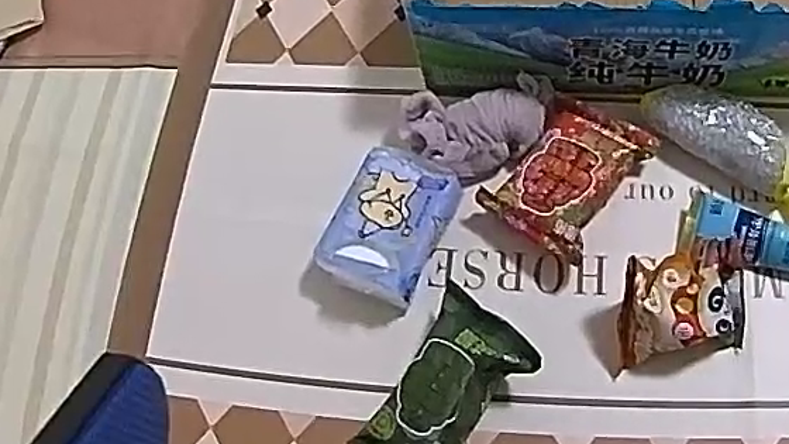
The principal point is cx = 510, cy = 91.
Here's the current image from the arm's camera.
Query: Identify the blue packet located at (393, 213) and give its position relative to the camera as x, y, z in metres, using the axes x right, y down, z forward.
Result: (-0.081, 0.084, 0.602)
